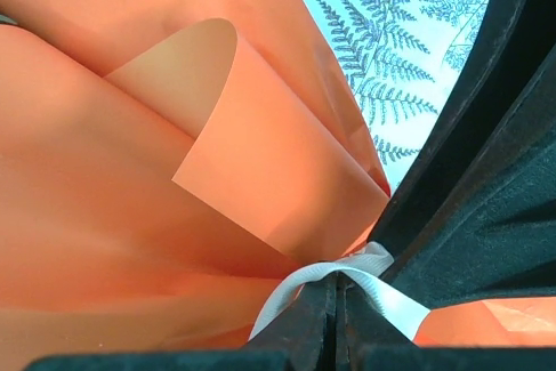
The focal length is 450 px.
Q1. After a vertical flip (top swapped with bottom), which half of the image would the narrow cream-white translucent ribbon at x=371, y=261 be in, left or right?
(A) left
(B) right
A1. (B) right

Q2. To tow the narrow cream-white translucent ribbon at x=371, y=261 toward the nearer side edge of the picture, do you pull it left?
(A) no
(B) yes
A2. (A) no

